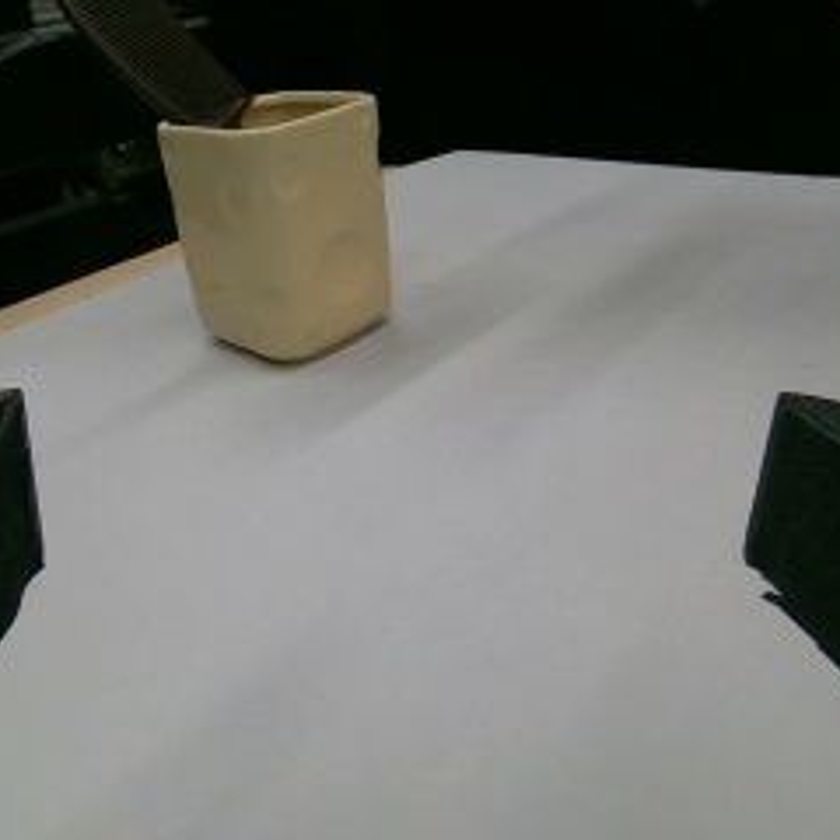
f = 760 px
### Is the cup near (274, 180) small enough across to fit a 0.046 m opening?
No.

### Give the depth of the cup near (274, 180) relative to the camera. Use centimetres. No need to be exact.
32

